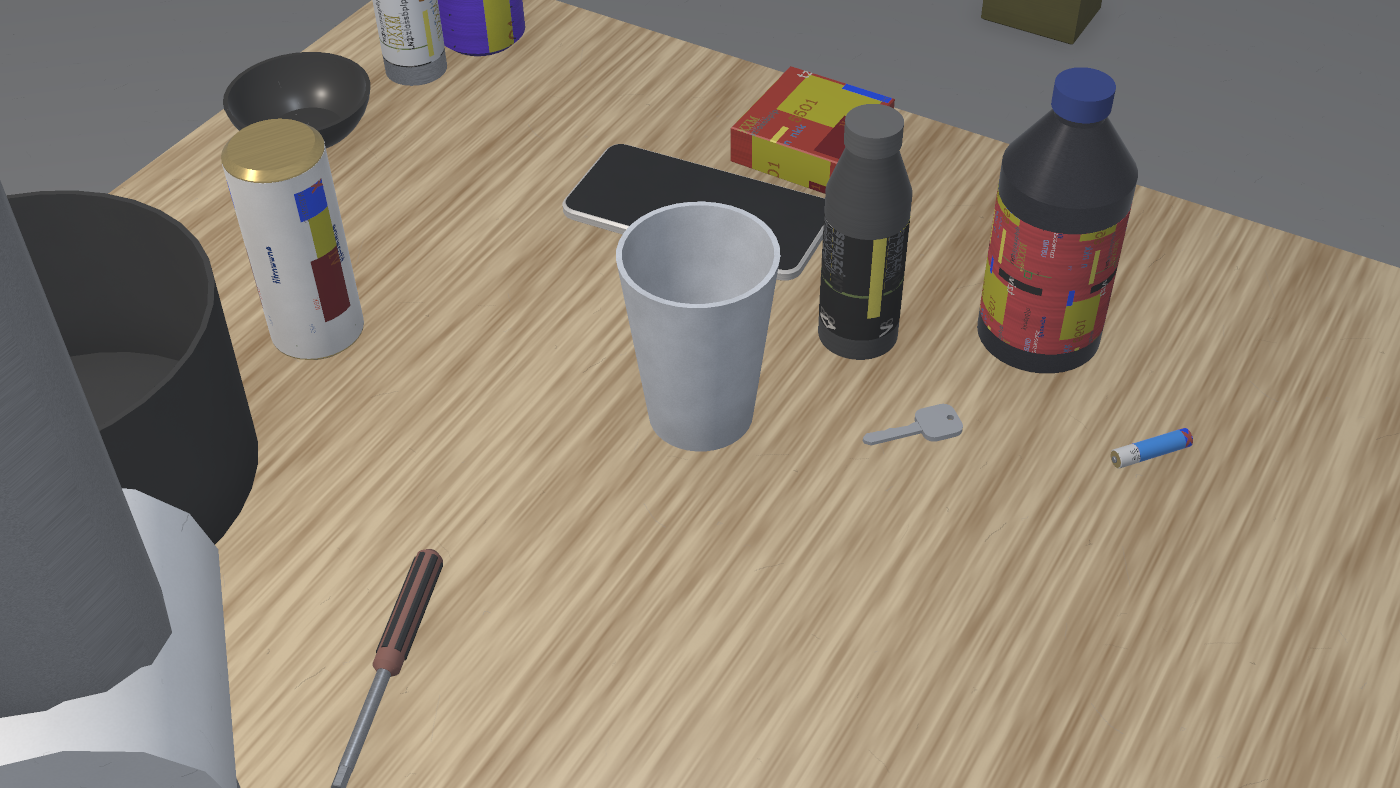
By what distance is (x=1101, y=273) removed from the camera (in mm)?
839

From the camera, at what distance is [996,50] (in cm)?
268.9

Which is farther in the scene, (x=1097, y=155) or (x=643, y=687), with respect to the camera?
(x=1097, y=155)

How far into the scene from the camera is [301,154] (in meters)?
0.81

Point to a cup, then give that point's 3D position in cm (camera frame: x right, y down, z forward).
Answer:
(699, 341), at (0.0, -2.6, 77.5)

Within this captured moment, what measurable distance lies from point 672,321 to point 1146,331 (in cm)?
30.4

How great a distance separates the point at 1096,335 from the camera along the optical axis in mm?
879

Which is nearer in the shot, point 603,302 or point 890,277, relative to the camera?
point 890,277

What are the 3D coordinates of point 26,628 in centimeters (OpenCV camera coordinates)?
(-18.0, 6.3, 42.2)

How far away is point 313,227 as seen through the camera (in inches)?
32.83

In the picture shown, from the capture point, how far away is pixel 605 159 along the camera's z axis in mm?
1015

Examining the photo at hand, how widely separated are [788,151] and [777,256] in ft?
0.75

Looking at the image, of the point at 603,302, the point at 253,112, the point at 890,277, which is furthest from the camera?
the point at 253,112

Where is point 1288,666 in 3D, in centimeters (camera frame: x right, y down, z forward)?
(27.7, 12.8, 74.4)

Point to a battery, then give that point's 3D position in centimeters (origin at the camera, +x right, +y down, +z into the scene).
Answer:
(1151, 448), at (23.7, 2.9, 83.0)

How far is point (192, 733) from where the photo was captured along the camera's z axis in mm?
465

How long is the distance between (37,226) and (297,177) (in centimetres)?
14.9

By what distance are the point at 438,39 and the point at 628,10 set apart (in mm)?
1769

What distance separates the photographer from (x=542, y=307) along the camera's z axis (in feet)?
3.04
